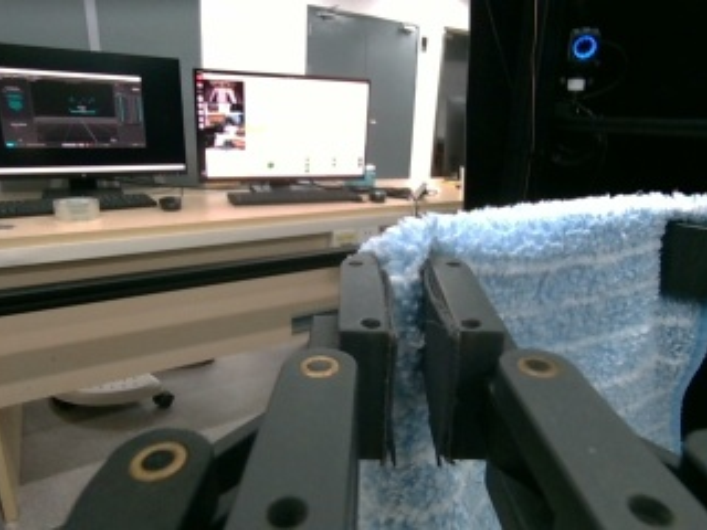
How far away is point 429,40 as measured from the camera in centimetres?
522.7

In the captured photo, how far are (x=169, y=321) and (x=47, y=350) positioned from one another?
0.946 feet

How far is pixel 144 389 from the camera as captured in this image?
1.625 m

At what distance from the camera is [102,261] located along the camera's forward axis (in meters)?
1.129

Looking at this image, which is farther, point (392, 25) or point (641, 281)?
point (392, 25)

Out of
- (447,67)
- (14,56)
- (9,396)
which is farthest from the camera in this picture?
(447,67)

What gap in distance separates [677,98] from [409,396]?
4.501 feet

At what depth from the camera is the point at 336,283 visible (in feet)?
5.088

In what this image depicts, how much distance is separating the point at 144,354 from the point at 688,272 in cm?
134.6

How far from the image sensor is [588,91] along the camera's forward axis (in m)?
1.310

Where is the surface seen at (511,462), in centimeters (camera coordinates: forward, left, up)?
(7.1, -2.4, -3.0)

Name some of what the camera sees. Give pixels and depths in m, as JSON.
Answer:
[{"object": "wooden desk", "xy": [138, 237], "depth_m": 1.145}]

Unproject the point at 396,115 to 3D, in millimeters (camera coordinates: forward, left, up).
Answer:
(5258, -470, 1636)

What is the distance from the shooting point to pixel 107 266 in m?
1.136

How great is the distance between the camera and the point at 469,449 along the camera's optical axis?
0.269 feet

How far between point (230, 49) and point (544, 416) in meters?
4.571

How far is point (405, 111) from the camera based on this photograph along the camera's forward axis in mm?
5302

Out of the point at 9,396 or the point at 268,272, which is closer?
the point at 268,272
